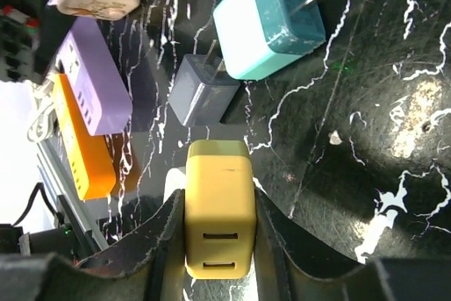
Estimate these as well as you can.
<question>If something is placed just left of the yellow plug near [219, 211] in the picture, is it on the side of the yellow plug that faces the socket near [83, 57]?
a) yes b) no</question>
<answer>a</answer>
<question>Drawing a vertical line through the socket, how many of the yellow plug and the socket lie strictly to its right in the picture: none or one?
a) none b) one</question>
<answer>b</answer>
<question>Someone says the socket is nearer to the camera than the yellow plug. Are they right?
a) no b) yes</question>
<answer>a</answer>
